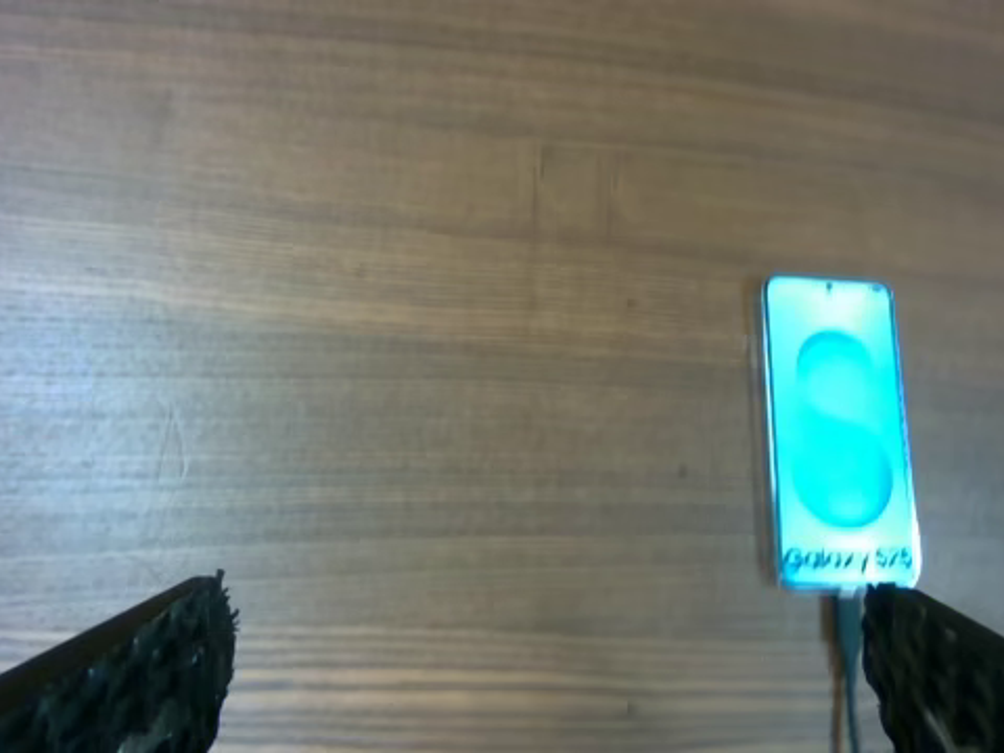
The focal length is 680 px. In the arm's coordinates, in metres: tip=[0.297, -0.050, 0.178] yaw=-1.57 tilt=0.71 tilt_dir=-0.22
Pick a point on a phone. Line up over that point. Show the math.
Phone: pixel (837, 438)
Where the gripper would land: (469, 566)
Offset right in the image ≈ 0.169 m
Offset up in the image ≈ 0.059 m
Image right, in the arm's axes = (cos(yaw), sin(yaw)) = (cos(-1.57), sin(-1.57)) = (0.001, -1.000)
Image up, in the arm's axes = (-sin(yaw), cos(yaw)) = (1.000, 0.001)
Move = offset right × image right + offset up × image up = 0.169 × (0.001, -1.000) + 0.059 × (1.000, 0.001) = (0.059, -0.169) m
Goal = tip + move = (0.297, -0.050) + (0.059, -0.169) = (0.356, -0.219) m
Distance to move = √(0.059² + (-0.169)²) = 0.179 m
Lined up before moving (within 0.02 m)? 0.179 ≥ 0.02, so no
